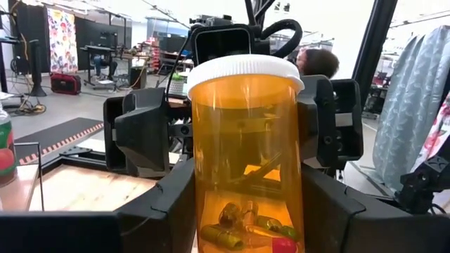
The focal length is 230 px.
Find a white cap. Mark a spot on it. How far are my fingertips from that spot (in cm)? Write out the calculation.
Where the fingertips would meet: at (247, 168), depth: about 11.0 cm
White cap: at (241, 64), depth: about 8.4 cm
Forward = object depth - fingertip depth = 8.4 - 11.0 = -2.6 cm
Right of the fingertips: about -0.5 cm
Down from the fingertips: about -4.3 cm
Straight-line distance = sqrt(forward^2 + right^2 + down^2) = sqrt((-2.6)^2 + (-0.5)^2 + (-4.3)^2) = 5.0 cm
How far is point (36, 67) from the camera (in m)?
3.62
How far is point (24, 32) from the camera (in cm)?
350.3
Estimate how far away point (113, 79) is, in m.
5.45
